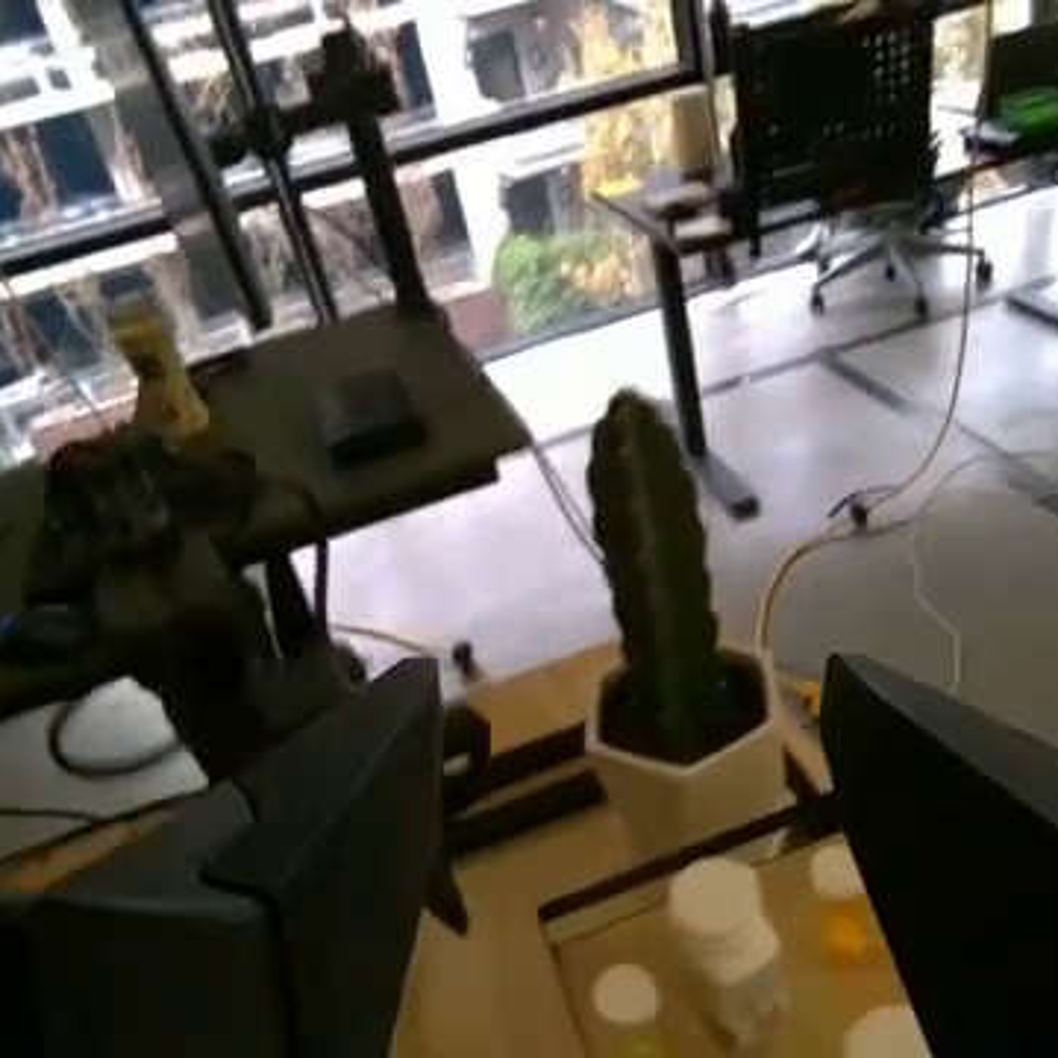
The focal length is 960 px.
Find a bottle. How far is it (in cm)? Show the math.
Position in the image: (718, 912)
Opposite edges: (695, 965), (778, 936)
Apparent size = √((778 − 695)² + (965 − 936)²) = 88 px
Actual size ≈ 3.8 cm
Distance from the camera = focal length × actual size ÷ apparent size = 960 × 3.8 ÷ 88 = 41.5 cm
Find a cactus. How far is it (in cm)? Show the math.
Position in the image: (650, 539)
Opposite edges: (609, 585), (704, 564)
Apparent size = √((704 − 609)² + (585 − 564)²) = 97 px
Actual size ≈ 6.1 cm
Distance from the camera = focal length × actual size ÷ apparent size = 960 × 6.1 ÷ 97 = 60.4 cm
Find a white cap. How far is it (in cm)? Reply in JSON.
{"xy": [627, 997], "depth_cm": 46.8}
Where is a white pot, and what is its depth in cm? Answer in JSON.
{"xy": [677, 803], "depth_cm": 60.9}
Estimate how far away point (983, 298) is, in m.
3.422
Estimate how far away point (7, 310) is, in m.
3.296
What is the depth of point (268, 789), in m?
0.072
